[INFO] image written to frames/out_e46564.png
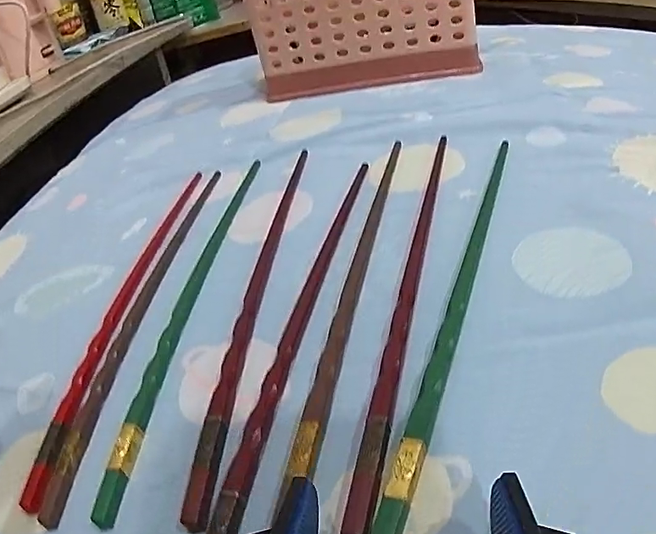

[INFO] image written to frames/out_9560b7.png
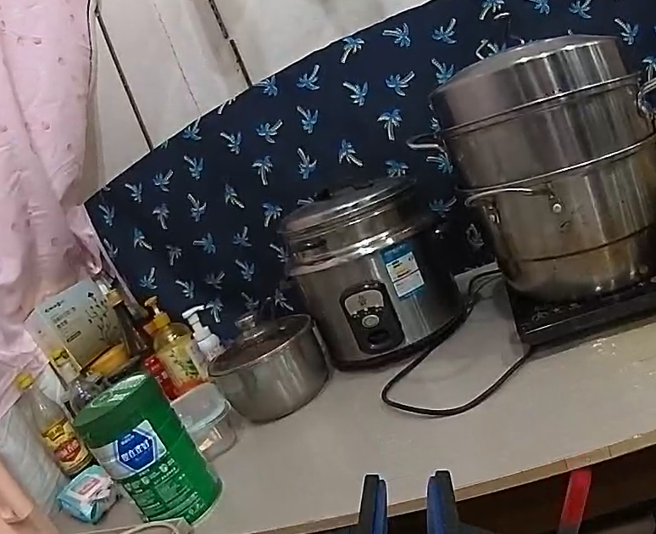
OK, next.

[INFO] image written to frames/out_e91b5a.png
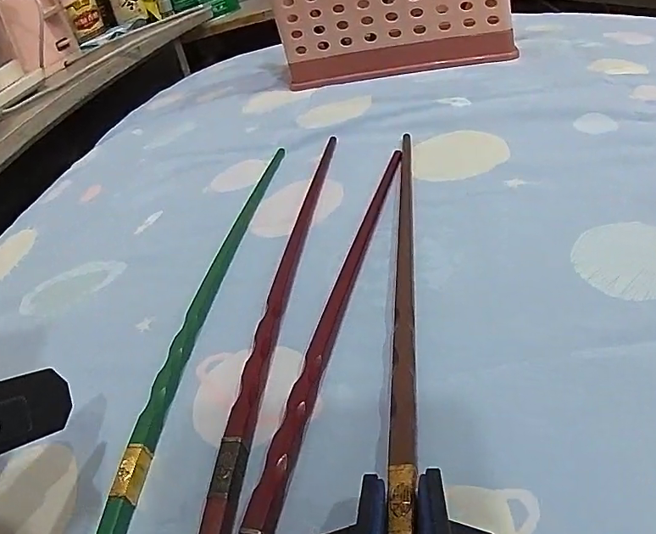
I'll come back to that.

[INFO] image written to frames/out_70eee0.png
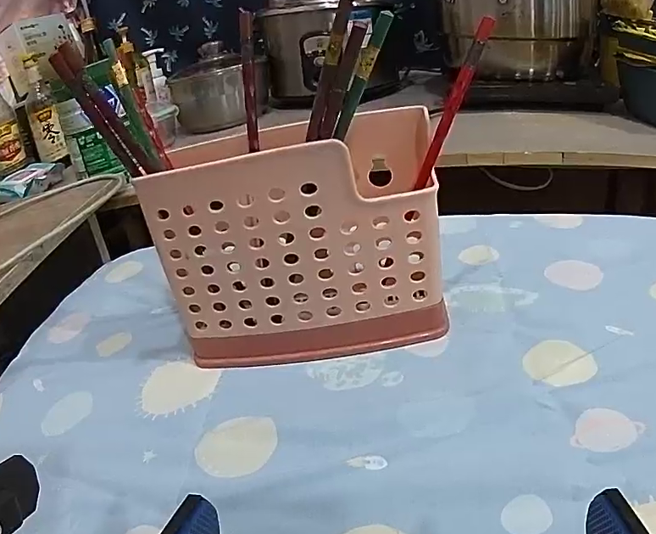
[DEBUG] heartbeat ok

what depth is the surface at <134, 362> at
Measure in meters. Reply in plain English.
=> From where the picture was taken, the surface at <134, 362> is about 0.394 metres away.
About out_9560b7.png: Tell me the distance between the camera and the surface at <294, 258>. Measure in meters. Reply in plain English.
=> The distance from the camera to the surface at <294, 258> is 0.824 metres.
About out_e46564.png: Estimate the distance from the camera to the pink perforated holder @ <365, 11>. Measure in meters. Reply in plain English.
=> The pink perforated holder @ <365, 11> has a depth from the camera of 0.390 metres.
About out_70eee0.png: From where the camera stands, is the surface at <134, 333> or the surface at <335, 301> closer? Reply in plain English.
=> Of the surface at <134, 333> and the surface at <335, 301>, the shallower in depth is the surface at <335, 301>.
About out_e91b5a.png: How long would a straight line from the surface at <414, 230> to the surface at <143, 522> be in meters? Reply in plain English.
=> The Euclidean distance from the surface at <414, 230> to the surface at <143, 522> measures 0.147 metres.
